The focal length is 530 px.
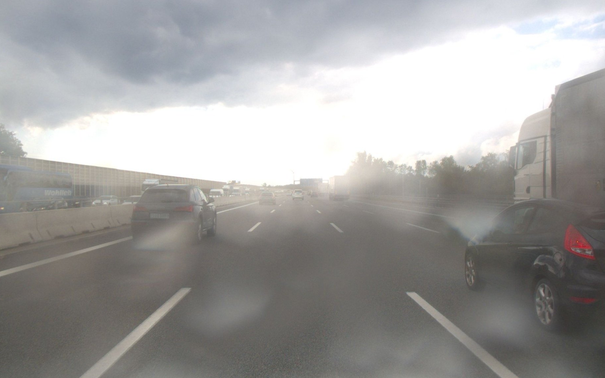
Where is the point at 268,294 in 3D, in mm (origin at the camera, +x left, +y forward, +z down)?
(496, 7875, 1491)

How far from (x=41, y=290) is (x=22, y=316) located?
5.98 ft

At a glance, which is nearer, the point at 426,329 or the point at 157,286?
the point at 426,329

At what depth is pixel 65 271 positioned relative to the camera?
10.0 m

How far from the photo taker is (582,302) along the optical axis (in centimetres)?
533

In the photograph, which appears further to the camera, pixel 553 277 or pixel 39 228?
pixel 39 228

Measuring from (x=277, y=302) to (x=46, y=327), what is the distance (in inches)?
112

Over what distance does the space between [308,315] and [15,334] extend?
3.23 meters

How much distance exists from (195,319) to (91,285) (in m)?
2.97

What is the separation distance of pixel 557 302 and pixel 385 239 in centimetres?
1132

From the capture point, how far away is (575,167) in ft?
41.5

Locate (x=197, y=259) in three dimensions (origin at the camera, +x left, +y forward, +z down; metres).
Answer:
(2.38, 12.09, 1.51)

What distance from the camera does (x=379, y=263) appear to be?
1133 centimetres

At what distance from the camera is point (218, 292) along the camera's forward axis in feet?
26.3

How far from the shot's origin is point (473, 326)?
20.0 ft

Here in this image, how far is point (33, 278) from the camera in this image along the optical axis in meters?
9.18

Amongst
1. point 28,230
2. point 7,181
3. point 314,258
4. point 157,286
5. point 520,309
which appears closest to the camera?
point 520,309

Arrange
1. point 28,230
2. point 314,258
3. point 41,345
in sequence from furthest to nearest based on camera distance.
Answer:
point 28,230
point 314,258
point 41,345

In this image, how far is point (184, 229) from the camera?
13.0 m

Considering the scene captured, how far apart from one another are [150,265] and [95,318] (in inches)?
181

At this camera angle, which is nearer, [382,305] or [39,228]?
[382,305]

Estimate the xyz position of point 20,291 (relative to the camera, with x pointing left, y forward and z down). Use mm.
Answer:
(4246, 8073, 1473)

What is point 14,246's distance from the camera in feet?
43.4
